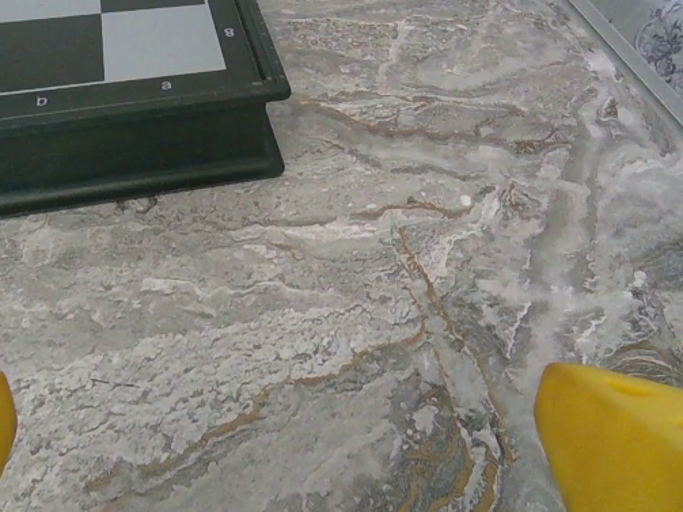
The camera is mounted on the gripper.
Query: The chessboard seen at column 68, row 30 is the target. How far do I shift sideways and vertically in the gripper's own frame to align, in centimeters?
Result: Left by 7.3 cm and up by 4.4 cm.
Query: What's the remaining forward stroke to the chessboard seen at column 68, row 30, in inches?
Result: 5.0 in.
